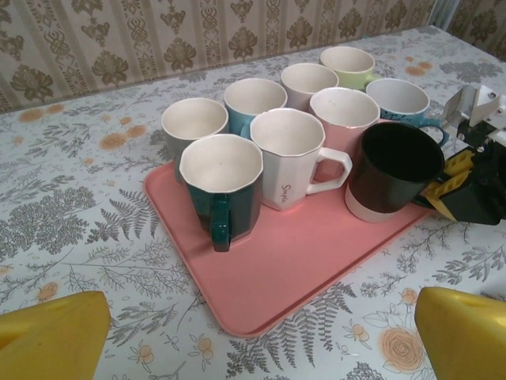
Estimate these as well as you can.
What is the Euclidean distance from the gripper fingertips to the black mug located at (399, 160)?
33.4 centimeters
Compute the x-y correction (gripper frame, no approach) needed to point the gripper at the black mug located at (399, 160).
Right 17.1 centimeters / down 5.7 centimeters
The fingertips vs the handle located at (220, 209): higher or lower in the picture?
Lower
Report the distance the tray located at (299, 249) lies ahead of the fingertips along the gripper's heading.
23.0 centimeters
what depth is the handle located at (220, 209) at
28.1 centimeters
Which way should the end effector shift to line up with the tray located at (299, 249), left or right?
Right
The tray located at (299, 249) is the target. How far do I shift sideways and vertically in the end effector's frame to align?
Right 4.9 centimeters / down 15.2 centimeters
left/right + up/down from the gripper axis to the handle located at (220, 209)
Left 3.5 centimeters / down 6.6 centimeters
